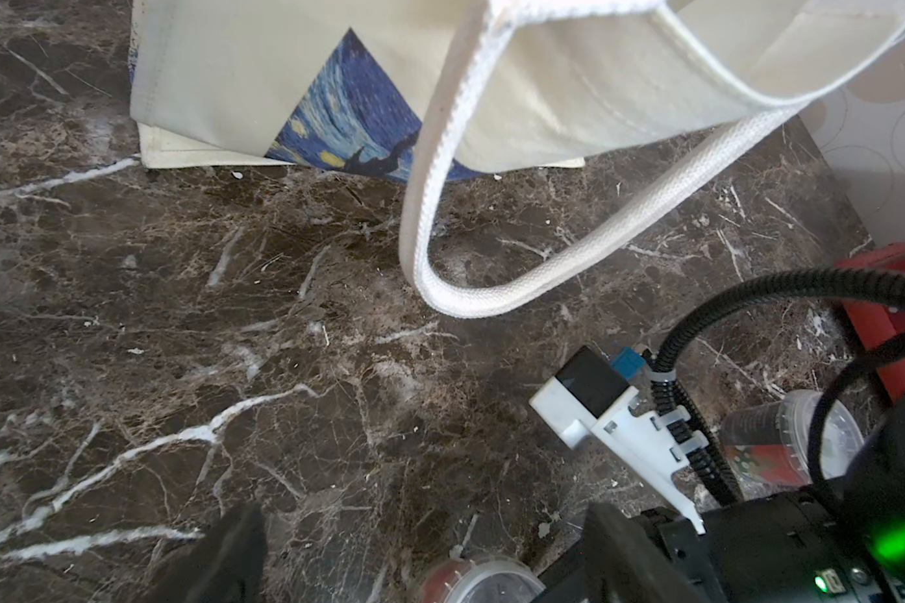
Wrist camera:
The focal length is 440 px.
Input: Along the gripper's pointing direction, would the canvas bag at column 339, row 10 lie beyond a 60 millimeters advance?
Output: yep
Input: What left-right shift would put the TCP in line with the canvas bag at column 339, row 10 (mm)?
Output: From here, 27 millimeters left.
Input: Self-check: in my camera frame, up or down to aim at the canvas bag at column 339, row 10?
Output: It has to go up to point at the canvas bag at column 339, row 10.
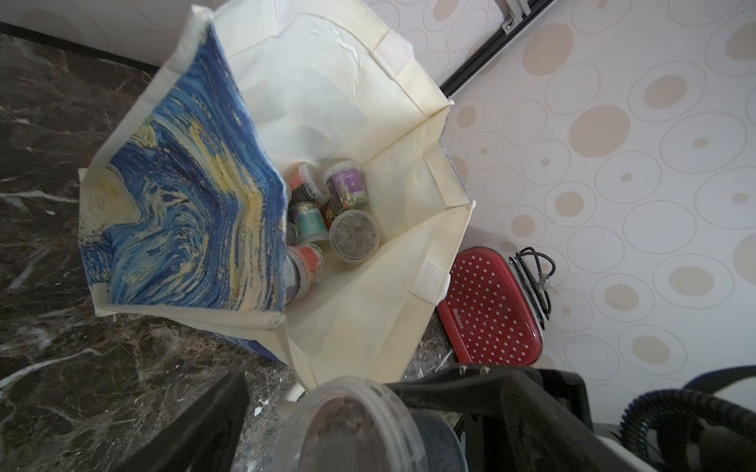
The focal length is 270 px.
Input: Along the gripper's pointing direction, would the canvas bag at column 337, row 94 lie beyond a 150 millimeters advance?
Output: yep
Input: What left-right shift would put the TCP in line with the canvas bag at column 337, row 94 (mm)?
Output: From here, 48 millimeters left.
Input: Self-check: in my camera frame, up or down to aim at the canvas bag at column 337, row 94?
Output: It has to go up to point at the canvas bag at column 337, row 94.
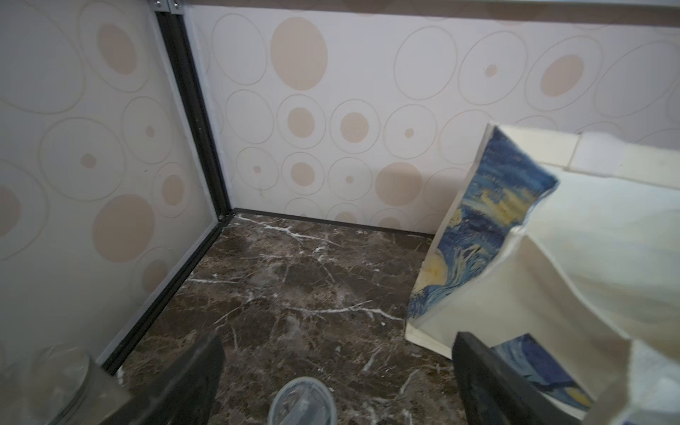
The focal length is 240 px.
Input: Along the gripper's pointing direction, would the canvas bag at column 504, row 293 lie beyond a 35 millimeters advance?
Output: yep
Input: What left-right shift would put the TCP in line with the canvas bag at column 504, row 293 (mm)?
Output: From here, 136 millimeters right.
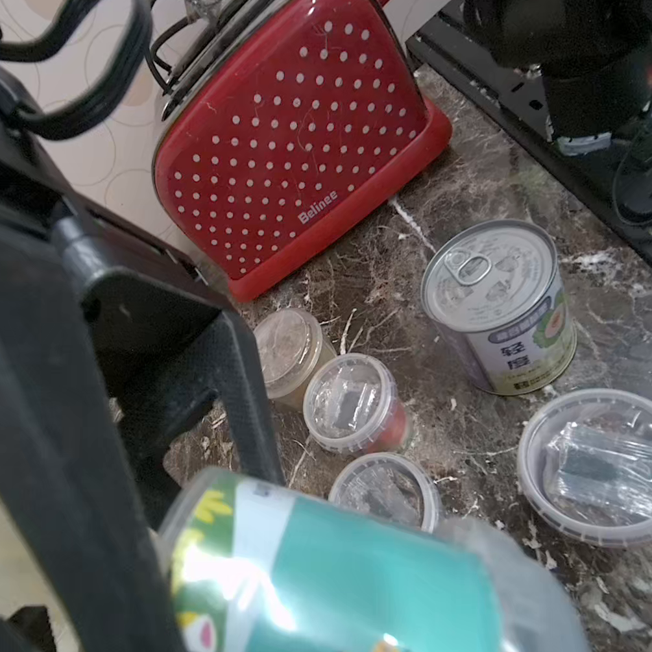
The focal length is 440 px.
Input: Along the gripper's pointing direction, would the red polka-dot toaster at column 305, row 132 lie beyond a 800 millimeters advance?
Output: nope
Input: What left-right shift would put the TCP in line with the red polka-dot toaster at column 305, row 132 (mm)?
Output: From here, 38 millimeters right.
